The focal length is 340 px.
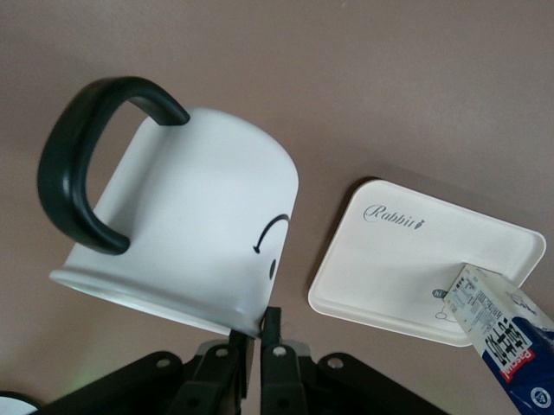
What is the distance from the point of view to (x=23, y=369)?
0.532 m

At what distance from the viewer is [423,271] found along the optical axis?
1.636 ft

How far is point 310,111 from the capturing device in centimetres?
40.1

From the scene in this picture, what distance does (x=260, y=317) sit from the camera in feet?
0.462

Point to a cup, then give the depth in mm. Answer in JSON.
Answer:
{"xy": [186, 252], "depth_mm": 118}

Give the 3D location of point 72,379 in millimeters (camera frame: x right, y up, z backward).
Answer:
(-341, -276, -546)

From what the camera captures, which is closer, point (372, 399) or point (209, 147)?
point (372, 399)

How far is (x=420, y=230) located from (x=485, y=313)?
0.436 ft

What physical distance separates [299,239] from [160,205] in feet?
1.168

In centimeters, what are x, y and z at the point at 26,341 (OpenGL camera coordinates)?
(-39.0, -20.1, -51.2)

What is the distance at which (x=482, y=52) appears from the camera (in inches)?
15.15

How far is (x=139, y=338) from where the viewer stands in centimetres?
52.1

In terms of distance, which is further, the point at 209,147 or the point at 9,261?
the point at 9,261

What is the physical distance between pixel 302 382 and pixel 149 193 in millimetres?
83

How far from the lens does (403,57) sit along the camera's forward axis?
1.255 feet

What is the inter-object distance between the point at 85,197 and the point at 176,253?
3.4 cm

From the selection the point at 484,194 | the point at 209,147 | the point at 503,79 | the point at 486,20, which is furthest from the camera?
the point at 484,194

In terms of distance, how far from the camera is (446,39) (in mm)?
377
